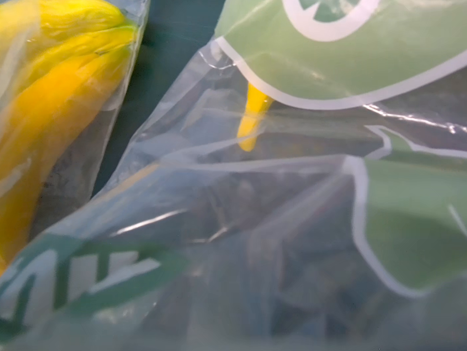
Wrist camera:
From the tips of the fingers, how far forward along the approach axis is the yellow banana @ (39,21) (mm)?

128 mm

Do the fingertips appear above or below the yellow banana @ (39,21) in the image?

Below

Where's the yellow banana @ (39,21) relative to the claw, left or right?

Left

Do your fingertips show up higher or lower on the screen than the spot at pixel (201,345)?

Higher

